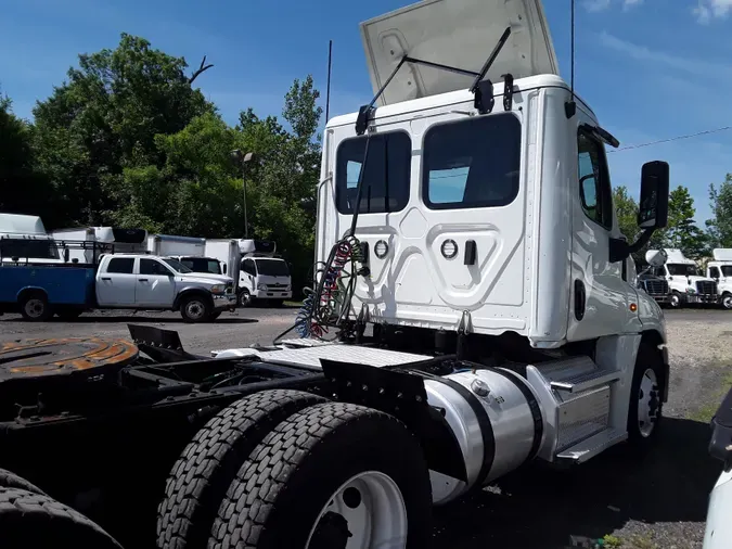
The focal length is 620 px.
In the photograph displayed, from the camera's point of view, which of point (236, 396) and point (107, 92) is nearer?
point (236, 396)

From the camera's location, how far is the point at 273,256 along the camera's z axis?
26297mm

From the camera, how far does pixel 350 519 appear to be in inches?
106

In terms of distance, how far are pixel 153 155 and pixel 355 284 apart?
112 feet

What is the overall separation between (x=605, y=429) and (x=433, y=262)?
185 cm

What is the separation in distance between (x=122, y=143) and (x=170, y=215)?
360 inches

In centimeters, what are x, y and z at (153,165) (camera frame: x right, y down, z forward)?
(-1114, -571, 3253)

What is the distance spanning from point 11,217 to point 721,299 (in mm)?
32026

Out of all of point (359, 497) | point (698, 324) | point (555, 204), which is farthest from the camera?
point (698, 324)

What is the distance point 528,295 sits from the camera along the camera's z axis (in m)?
4.23

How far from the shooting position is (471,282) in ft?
14.7

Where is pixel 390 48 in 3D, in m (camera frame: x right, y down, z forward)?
(0.21, -1.90, 5.23)

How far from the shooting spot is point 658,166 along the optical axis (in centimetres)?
454

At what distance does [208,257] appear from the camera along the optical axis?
2325 cm

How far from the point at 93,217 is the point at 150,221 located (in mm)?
5685

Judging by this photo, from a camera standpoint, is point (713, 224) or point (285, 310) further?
point (713, 224)

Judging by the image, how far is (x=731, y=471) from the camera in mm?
2492

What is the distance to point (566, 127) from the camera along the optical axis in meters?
4.29

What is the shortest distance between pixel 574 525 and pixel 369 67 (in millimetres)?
3941

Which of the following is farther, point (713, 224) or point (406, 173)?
point (713, 224)

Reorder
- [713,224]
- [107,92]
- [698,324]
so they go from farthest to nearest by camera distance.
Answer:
[713,224] → [107,92] → [698,324]

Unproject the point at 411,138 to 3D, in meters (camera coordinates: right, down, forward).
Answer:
(0.36, -1.06, 4.84)

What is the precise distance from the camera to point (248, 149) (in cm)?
3450
